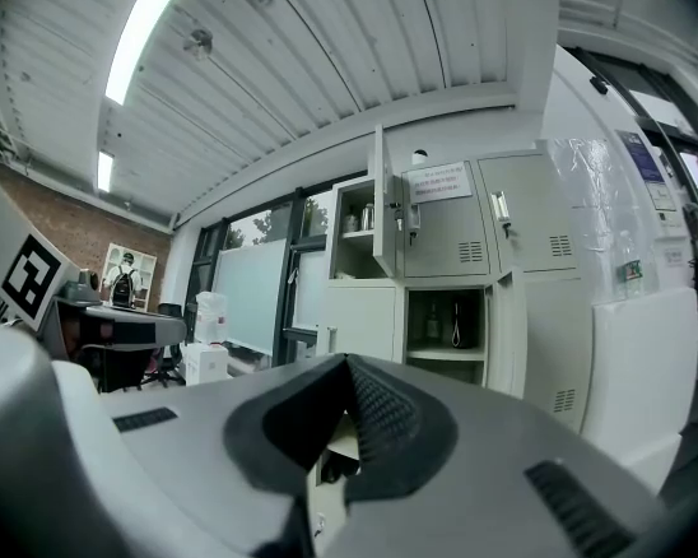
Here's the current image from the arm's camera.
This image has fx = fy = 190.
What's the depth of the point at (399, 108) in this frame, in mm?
It's 1152 mm away.
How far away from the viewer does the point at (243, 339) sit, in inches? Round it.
I'd say 83 in.
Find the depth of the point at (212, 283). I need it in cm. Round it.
Around 266 cm.
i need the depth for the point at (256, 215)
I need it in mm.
Roughly 2459 mm.
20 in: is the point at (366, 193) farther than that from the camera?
yes
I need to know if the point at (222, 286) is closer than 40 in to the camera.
no
